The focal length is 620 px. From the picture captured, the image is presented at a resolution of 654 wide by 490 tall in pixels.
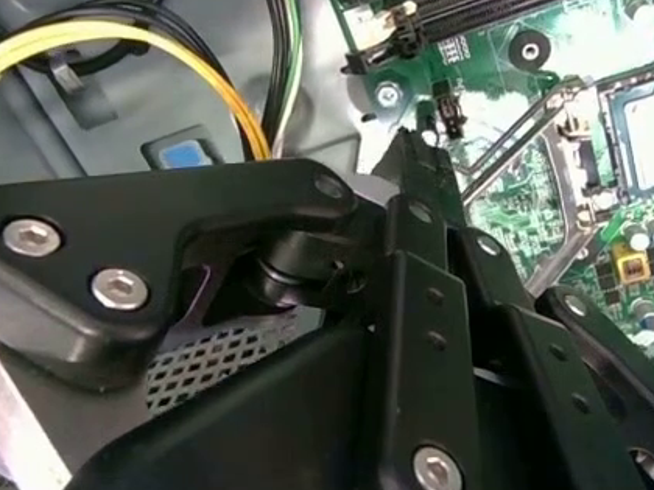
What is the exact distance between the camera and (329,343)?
0.084m

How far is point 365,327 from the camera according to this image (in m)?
0.090

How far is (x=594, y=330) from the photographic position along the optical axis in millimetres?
111

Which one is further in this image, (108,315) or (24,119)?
(24,119)

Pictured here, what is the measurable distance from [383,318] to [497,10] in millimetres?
115

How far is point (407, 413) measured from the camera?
0.069 m

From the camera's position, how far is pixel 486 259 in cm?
12.0

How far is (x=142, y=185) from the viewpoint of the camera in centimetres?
9.1

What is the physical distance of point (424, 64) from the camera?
0.587 feet

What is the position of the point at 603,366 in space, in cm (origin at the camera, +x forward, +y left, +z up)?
(10.6, -4.8, -2.1)

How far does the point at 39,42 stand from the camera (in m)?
0.126

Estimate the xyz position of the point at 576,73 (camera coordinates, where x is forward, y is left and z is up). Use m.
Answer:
(0.174, -0.074, 0.051)

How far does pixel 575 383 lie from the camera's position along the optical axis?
0.286 ft

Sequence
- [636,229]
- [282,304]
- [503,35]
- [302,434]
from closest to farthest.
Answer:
[302,434] < [282,304] < [503,35] < [636,229]

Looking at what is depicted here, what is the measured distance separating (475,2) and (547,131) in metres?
0.046

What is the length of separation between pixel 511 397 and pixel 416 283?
0.021m

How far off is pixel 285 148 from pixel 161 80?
0.152ft

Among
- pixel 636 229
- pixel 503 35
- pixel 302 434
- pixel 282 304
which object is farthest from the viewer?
pixel 636 229

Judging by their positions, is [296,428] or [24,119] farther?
[24,119]

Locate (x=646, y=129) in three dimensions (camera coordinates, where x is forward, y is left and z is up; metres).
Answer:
(0.175, -0.095, 0.034)

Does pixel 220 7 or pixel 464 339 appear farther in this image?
pixel 220 7

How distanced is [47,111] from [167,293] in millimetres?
166

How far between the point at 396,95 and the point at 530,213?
0.202 feet
